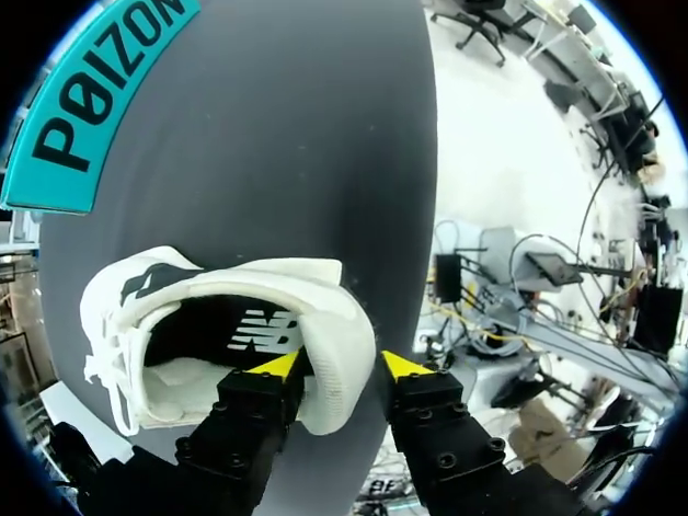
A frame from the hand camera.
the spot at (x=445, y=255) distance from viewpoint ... 852 mm
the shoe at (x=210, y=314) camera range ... 137 mm
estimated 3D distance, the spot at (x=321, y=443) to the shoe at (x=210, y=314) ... 178 mm
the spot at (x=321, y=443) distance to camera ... 187 mm
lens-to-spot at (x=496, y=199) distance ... 994 mm
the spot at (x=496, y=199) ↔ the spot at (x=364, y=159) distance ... 1147 mm
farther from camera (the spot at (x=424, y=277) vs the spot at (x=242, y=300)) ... the spot at (x=424, y=277)
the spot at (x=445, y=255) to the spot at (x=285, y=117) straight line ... 821 mm
